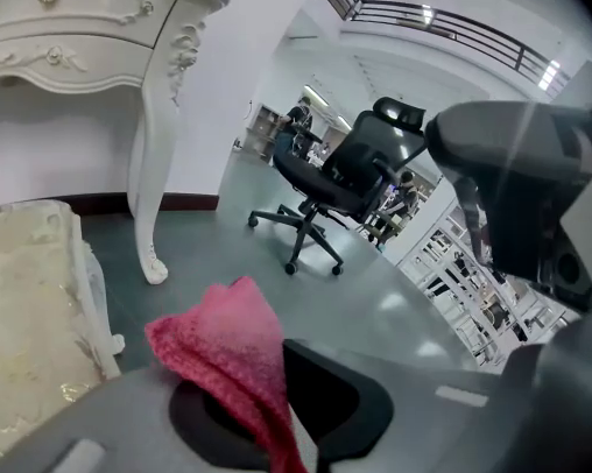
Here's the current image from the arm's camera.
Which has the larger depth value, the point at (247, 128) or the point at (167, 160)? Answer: point at (247, 128)
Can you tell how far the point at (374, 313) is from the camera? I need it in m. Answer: 0.97
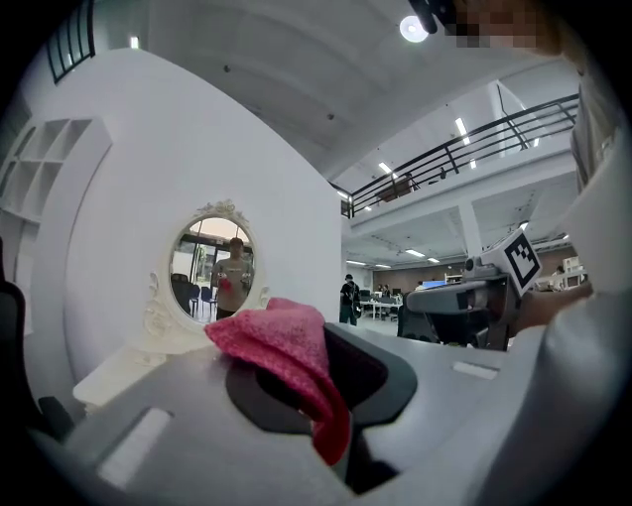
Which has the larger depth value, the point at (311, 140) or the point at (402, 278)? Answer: point at (402, 278)
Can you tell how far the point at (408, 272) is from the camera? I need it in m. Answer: 5.74
